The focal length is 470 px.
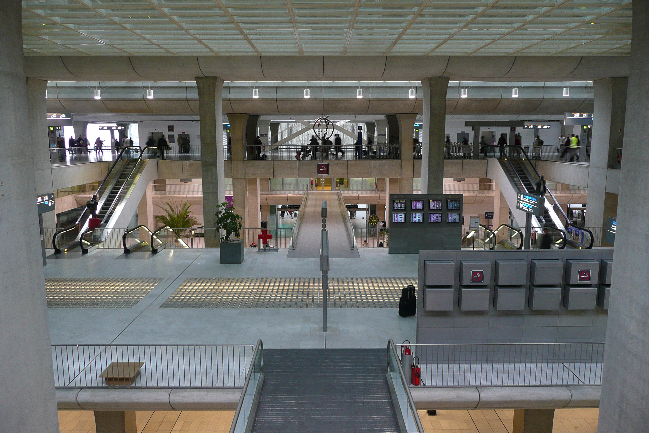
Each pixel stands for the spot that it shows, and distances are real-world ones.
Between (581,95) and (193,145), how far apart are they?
906 inches

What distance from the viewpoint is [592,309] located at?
9328mm

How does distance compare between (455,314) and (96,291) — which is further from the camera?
(96,291)

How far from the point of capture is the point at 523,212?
75.0 ft

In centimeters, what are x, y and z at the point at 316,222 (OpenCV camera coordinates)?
(-38, 31, 2364)

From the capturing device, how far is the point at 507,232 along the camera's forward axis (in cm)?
1812

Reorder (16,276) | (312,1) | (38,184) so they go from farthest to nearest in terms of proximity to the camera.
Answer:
(38,184)
(312,1)
(16,276)

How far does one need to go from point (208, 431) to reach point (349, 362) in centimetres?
611

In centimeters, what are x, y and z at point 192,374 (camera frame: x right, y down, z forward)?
(-243, 289, 856)

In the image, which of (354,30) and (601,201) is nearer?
(354,30)

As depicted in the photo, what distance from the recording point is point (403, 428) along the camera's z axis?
670cm

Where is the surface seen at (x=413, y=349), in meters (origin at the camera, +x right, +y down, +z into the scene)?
(1.80, 2.70, 9.45)

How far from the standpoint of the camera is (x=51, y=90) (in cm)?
2492

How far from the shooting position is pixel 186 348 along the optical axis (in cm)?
965

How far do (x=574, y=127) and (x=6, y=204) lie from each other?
4133cm

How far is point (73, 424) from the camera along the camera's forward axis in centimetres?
1273

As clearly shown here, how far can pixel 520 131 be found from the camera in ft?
135

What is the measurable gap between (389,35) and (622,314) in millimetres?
8802

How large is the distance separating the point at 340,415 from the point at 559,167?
22055mm

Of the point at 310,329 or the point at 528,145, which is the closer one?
the point at 310,329

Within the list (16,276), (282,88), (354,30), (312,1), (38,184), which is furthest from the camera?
(282,88)

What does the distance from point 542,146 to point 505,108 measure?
3583 mm

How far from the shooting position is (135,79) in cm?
1803
